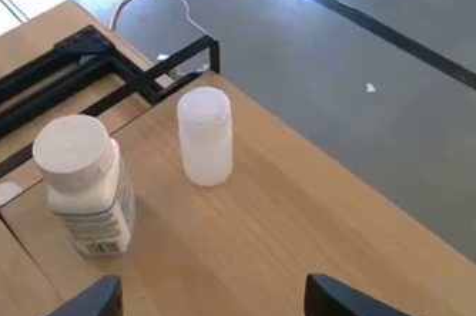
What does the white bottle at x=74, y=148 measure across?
I'd say 4.5 centimetres.
